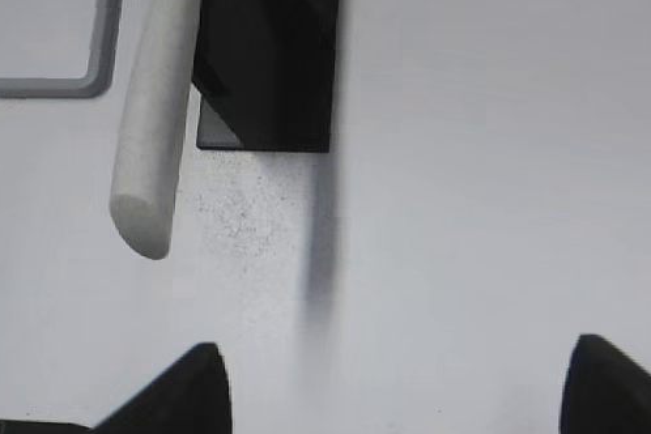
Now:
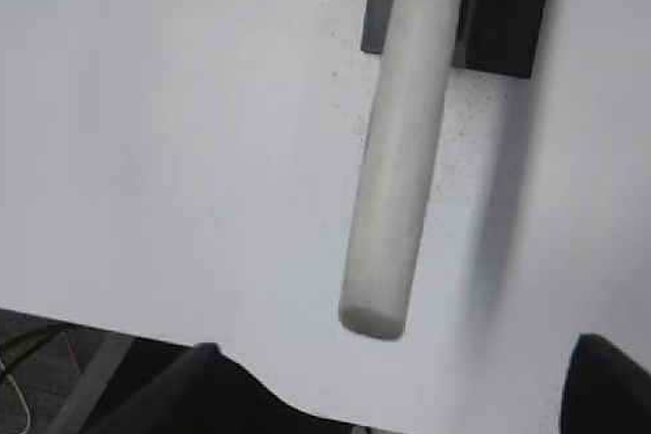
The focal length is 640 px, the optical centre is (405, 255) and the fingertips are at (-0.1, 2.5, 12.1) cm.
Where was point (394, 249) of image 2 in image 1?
[143, 148]
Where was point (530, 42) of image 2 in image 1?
[325, 125]
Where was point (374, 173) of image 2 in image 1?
[129, 100]
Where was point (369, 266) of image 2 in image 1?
[125, 163]
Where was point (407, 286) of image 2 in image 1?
[159, 179]
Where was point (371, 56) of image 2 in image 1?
[205, 150]
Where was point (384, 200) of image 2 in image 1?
[136, 112]
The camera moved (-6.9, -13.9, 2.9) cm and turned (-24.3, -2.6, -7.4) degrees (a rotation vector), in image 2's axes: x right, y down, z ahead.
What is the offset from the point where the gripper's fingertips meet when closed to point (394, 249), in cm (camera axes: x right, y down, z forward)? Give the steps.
In image 1: (143, 148)
Lens distortion: small
Without the rotation = (143, 148) rotated by (24.3, 2.6, 7.4) degrees = (167, -208)
Disparity in y = -208 - 249 = -457 px
Pixels from centre = -208 - 255 = -463 px
Depth = (focal length * move down - pixels from centre * move ahead) / disparity = (640 * (-13.9) - (-463) * 2.9) / (-457) = (-8896 - (-1342.7)) / (-457) = -7553.3 / (-457) = 16.5 cm
Right of the camera = (x - centre x) * depth / focal length = (394 - 405) * 16.5 / 640 = -0.3 cm
Down from the camera = (y - centre y) * depth / focal length = (249 - 255) * 16.5 / 640 = -0.2 cm
Offset = (right, down, depth) - fingertips = (-0.3, -0.2, 16.5) - (-0.1, 2.5, 12.1) = (-0.2, -2.7, 4.4) cm
Between the fingers? no
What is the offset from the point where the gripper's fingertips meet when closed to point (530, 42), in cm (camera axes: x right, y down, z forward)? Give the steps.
In image 1: (325, 125)
Lens distortion: small
Without the rotation = (325, 125) rotated by (24.3, 2.6, 7.4) degrees = (382, -214)
Disparity in y = -214 - 42 = -256 px
Pixels from centre = -214 - 255 = -469 px
Depth = (focal length * move down - pixels from centre * move ahead) / disparity = (640 * (-13.9) - (-469) * 2.9) / (-256) = (-8896 - (-1360.1)) / (-256) = -7535.9 / (-256) = 29.4 cm
Right of the camera = (x - centre x) * depth / focal length = (530 - 405) * 29.4 / 640 = 5.7 cm
Down from the camera = (y - centre y) * depth / focal length = (42 - 255) * 29.4 / 640 = -9.8 cm
Offset = (right, down, depth) - fingertips = (5.7, -9.8, 29.4) - (-0.1, 2.5, 12.1) = (5.8, -12.3, 17.3) cm
Between the fingers? no
